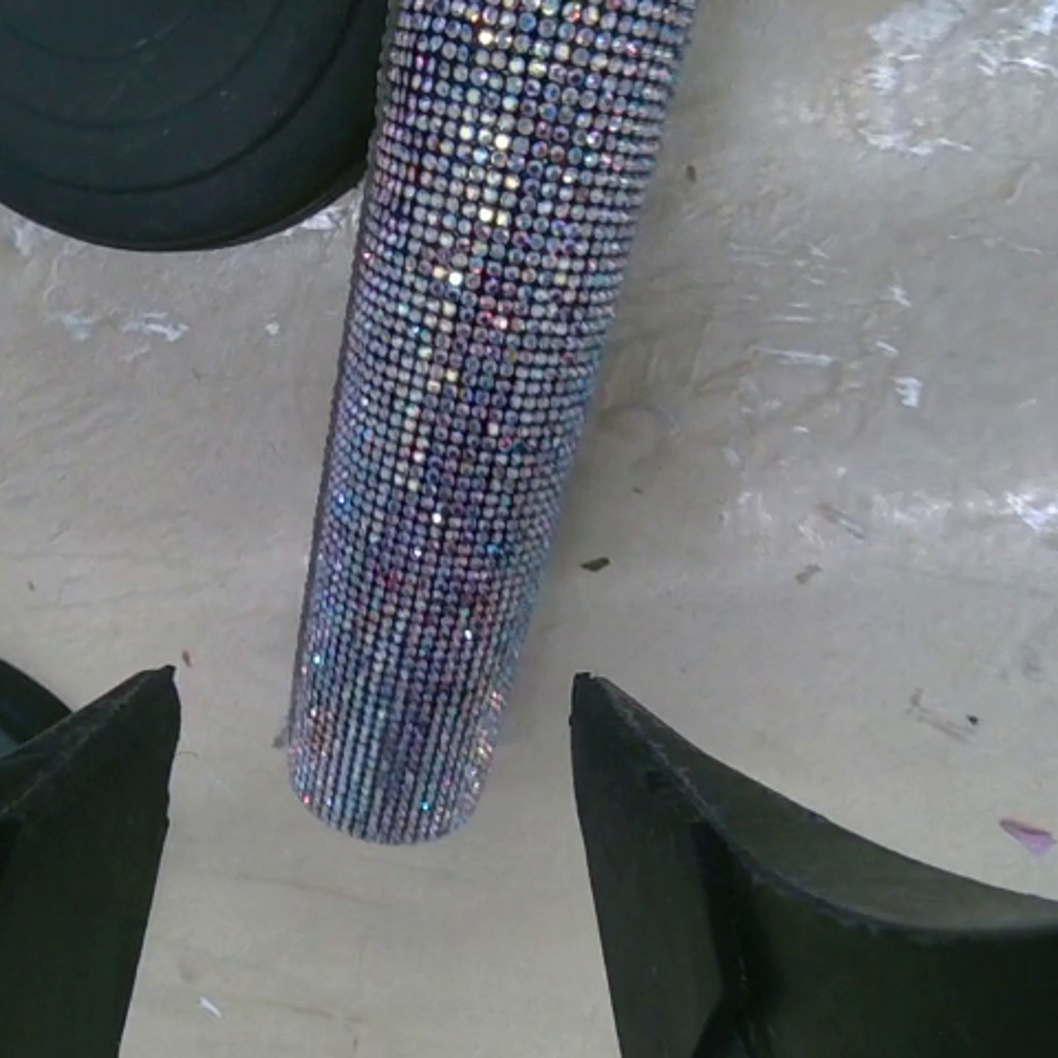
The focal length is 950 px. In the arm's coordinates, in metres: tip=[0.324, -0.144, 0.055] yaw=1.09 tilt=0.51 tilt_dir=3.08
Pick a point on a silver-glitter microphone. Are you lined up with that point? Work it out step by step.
Silver-glitter microphone: pixel (523, 109)
Going straight down, the gripper lands at: (383, 672)
Offset right in the picture ≈ 0.019 m
Offset up in the picture ≈ 0.084 m
Picture right, in the arm's axes = (cos(yaw), sin(yaw)) = (cos(1.09), sin(1.09)) = (0.462, 0.887)
Picture up, in the arm's axes = (-sin(yaw), cos(yaw)) = (-0.887, 0.462)
Move = offset right × picture right + offset up × picture up = 0.019 × (0.462, 0.887) + 0.084 × (-0.887, 0.462) = (-0.066, 0.056) m
Goal = tip + move = (0.324, -0.144) + (-0.066, 0.056) = (0.258, -0.088) m
Length of the move = √((-0.066)² + 0.056²) = 0.087 m
Lined up (within 0.02 m)? 0.087 ≥ 0.02, so no
